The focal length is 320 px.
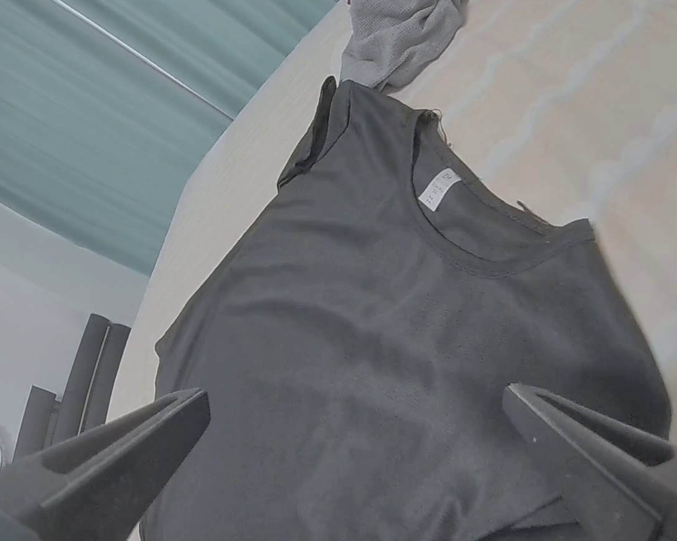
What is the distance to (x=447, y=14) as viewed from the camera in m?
0.278

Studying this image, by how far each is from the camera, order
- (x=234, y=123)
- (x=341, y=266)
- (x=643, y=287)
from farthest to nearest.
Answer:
1. (x=234, y=123)
2. (x=341, y=266)
3. (x=643, y=287)

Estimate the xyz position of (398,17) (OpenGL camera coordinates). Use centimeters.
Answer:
(6.7, 28.0, -29.1)

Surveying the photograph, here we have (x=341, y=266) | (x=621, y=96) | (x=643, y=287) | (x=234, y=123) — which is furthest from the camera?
(x=234, y=123)

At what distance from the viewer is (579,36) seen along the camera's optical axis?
6.69 inches

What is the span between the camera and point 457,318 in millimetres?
176

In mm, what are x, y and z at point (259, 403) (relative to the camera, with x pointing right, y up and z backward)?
(-71, -121, -281)

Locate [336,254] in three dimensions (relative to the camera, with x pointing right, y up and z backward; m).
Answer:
(-0.001, 0.014, -0.287)

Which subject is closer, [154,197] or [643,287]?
[643,287]

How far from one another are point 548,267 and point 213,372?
0.367 m

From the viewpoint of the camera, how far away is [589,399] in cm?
10.8

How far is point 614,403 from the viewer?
0.326ft

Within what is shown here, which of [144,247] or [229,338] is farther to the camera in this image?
[144,247]

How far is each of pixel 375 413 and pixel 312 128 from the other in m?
0.358

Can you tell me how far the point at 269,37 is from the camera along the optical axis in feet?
4.111

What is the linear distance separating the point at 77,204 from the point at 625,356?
2637 mm

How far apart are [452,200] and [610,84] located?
13.5 centimetres

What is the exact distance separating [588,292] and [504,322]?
44 millimetres

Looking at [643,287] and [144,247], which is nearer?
[643,287]

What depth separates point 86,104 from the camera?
53.51 inches

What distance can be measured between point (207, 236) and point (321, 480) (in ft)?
1.941

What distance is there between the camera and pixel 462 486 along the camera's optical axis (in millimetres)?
132

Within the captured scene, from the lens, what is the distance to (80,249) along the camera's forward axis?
2.122 m
